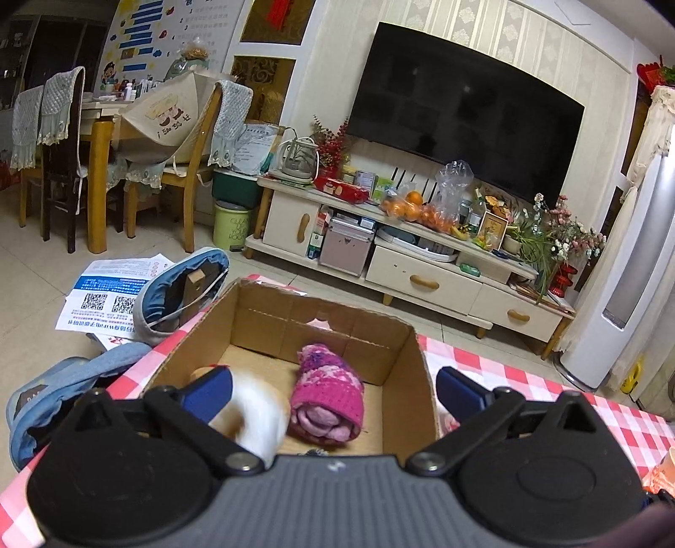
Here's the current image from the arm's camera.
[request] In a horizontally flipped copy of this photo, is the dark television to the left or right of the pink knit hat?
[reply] left
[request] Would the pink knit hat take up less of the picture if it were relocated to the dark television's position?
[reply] yes
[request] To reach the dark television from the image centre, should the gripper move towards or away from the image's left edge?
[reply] away from
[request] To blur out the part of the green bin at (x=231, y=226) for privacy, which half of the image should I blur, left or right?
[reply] left
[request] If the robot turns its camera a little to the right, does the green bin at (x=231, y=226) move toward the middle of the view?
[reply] no
